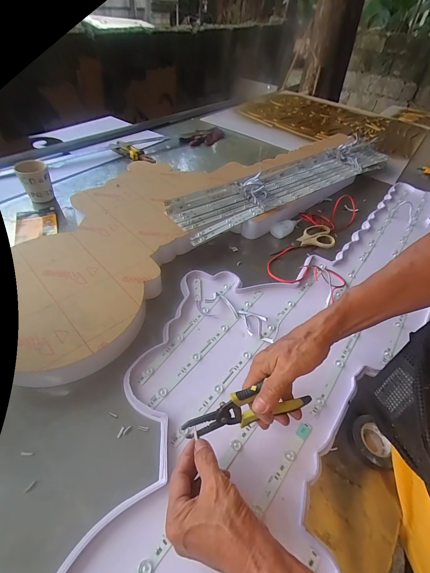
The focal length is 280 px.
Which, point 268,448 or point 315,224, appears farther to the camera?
point 315,224

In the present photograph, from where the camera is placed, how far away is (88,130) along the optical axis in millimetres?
1064

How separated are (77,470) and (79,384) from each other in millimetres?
116

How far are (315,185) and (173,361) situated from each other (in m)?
0.68

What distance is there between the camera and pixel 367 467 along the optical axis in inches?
14.91

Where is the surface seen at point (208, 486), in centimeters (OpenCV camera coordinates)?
(-0.6, 19.7, 27.3)

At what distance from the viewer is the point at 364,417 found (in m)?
0.41

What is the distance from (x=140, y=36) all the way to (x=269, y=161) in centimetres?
135.1

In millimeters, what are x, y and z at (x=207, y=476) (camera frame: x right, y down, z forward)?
(-8, 193, 282)

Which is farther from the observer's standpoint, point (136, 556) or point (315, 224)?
point (315, 224)

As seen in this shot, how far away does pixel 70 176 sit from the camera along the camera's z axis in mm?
850

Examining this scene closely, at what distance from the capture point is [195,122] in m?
1.31

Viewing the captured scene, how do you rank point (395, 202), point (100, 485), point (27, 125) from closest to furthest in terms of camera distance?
point (100, 485), point (395, 202), point (27, 125)

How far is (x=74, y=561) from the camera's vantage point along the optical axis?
11.23 inches

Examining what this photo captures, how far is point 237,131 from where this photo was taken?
1.28 metres

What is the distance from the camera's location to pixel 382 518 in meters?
0.34

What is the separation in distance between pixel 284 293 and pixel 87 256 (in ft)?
1.32

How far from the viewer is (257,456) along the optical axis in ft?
1.21

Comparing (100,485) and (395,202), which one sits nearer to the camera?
(100,485)

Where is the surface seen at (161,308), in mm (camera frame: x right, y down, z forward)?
(-105, 43, 546)

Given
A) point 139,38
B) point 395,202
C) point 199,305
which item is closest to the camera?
point 199,305

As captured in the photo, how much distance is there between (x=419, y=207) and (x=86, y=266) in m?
0.99

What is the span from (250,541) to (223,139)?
1.28 meters
